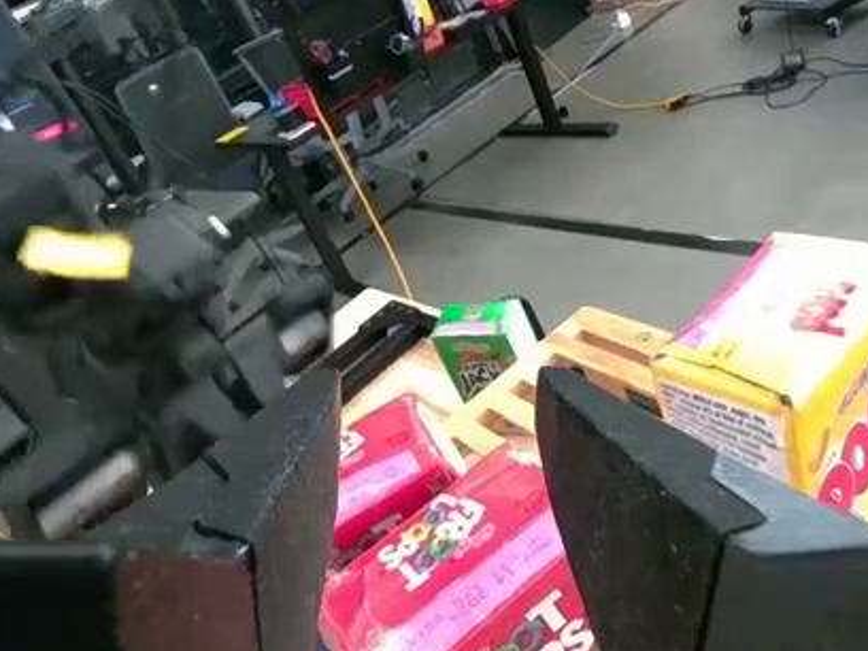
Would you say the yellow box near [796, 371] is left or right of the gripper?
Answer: For the yellow box near [796, 371], it's right.
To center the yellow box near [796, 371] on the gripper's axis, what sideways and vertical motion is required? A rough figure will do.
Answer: You'd move 9 cm right and 3 cm down.
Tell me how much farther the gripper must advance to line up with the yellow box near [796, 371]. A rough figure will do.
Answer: Roughly 6 cm ahead of the tips.
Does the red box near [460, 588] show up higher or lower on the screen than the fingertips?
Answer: In the frame, the red box near [460, 588] appears lower than the fingertips.
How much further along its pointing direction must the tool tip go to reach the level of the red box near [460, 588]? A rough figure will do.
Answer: 3 cm more.
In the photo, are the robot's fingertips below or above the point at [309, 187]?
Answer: In the photo, the robot's fingertips are below the point at [309, 187].
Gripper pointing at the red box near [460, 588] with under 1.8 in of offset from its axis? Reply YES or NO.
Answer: NO
